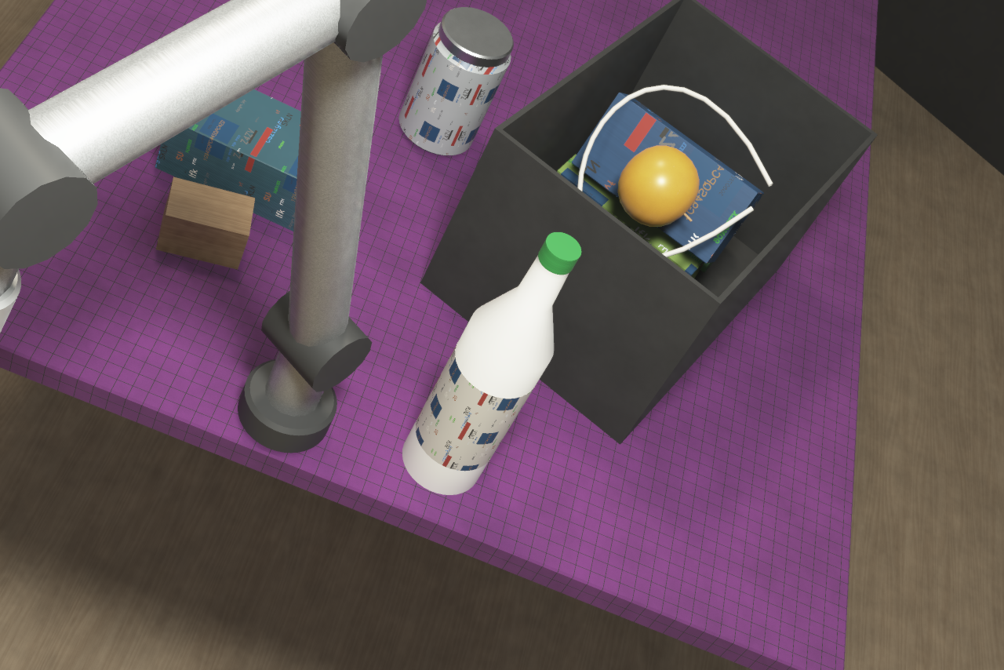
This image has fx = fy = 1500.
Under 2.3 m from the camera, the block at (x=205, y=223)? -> Yes.
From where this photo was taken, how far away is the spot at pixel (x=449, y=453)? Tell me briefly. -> Maybe 1.32 m.
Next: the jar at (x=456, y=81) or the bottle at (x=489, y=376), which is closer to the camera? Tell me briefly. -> The bottle, it seems.
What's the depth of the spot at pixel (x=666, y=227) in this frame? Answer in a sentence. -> It's 1.52 m away.
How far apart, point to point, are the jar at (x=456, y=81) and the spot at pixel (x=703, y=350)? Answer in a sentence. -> They're about 0.38 m apart.
